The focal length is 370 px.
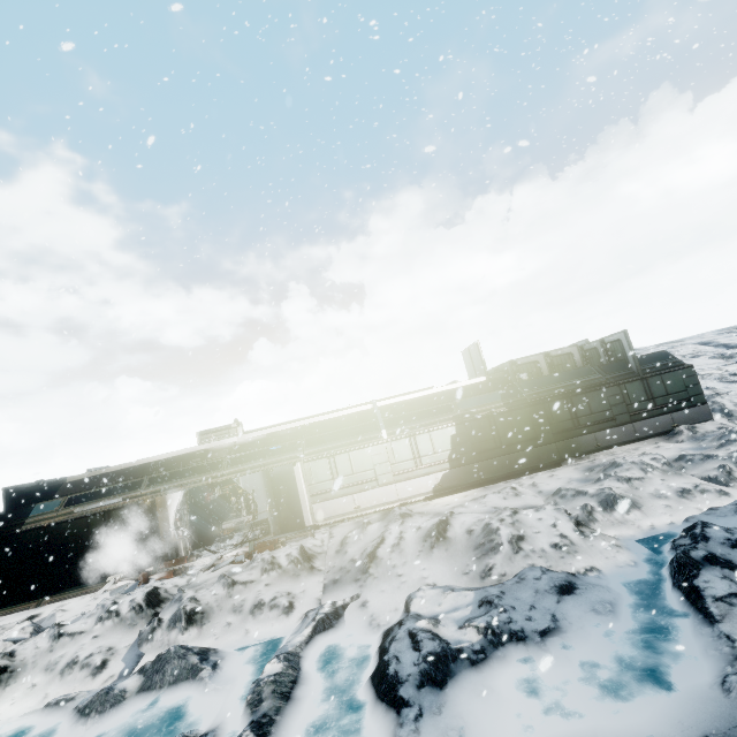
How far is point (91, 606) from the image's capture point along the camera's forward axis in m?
13.0

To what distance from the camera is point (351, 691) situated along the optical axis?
23.8 feet

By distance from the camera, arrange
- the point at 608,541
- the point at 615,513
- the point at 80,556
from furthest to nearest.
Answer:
the point at 80,556
the point at 615,513
the point at 608,541

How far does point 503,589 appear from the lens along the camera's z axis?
8703mm

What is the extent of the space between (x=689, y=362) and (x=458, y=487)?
28648mm

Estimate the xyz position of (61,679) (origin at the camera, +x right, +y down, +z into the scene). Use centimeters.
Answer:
(-789, 800, 947)

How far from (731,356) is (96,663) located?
4227 centimetres

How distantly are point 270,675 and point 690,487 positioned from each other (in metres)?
12.7

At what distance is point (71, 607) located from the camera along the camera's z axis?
1330 centimetres

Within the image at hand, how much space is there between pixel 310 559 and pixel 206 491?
15.6 metres

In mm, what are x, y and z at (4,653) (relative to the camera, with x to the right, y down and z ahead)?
(-9999, 7819, 10109)

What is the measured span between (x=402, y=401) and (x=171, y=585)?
39.9 ft

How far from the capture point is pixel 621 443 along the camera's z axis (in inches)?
634

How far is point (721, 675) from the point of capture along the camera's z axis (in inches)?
212

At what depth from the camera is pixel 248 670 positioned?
28.2 feet

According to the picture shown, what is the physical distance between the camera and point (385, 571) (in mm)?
10805

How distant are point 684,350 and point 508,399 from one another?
3218cm

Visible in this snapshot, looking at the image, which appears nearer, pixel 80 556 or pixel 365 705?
pixel 365 705

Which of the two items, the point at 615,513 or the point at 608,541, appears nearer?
the point at 608,541

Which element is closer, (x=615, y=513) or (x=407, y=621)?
(x=407, y=621)

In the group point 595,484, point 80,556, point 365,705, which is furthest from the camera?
point 80,556

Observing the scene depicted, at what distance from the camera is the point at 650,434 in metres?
16.2

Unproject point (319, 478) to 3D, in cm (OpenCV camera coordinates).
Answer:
(-209, 469, 1570)
